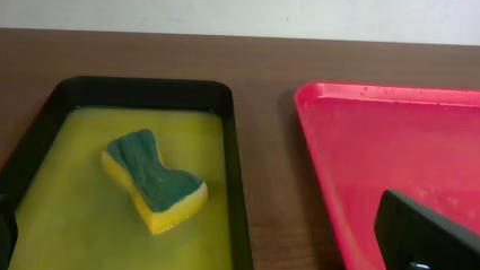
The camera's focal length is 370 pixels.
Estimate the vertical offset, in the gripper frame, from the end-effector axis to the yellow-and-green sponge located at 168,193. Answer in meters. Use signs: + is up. -0.127
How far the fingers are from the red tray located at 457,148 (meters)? 0.398
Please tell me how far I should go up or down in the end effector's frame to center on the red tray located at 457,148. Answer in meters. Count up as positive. -0.157
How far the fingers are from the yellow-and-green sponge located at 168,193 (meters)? 0.194
